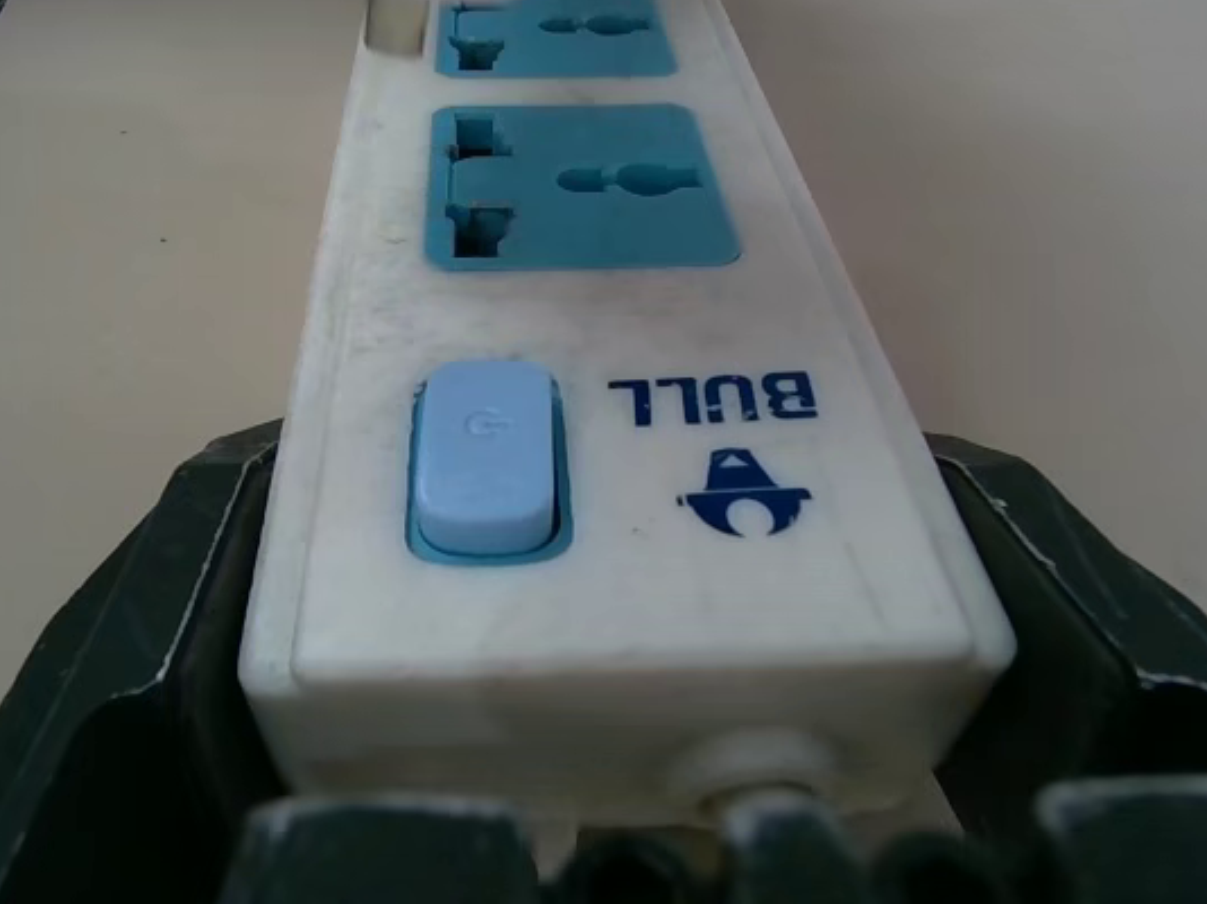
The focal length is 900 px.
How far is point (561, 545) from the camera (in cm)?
6.6
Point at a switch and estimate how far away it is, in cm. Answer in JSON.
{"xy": [484, 473], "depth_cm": 6.6}
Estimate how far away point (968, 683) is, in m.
0.062
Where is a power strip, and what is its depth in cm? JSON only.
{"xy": [629, 566], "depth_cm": 6.4}
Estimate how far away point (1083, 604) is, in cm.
6.1
